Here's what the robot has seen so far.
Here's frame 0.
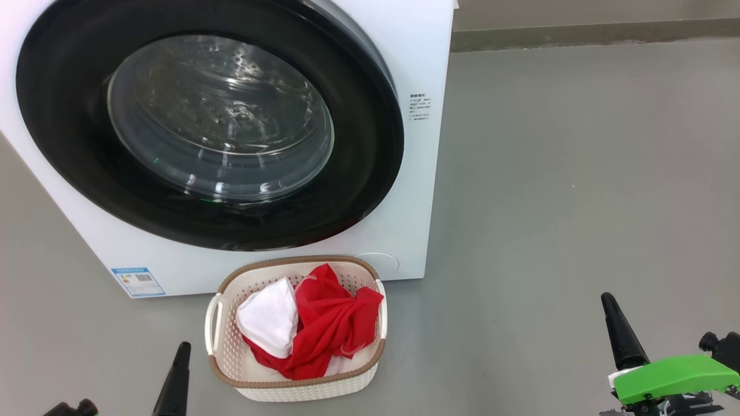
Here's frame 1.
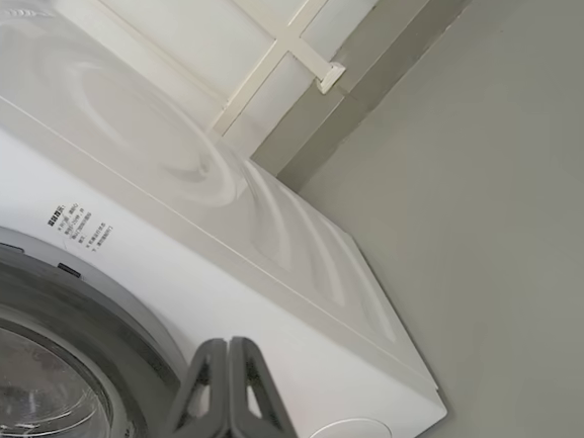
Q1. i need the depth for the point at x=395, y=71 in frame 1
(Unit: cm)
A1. 120.8

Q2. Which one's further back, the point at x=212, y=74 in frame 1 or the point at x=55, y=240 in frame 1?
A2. point at x=212, y=74 in frame 1

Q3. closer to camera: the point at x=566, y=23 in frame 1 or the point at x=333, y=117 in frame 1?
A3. point at x=566, y=23 in frame 1

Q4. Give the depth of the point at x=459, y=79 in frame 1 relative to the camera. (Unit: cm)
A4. 102.0

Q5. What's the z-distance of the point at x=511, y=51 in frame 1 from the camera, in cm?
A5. 94.6

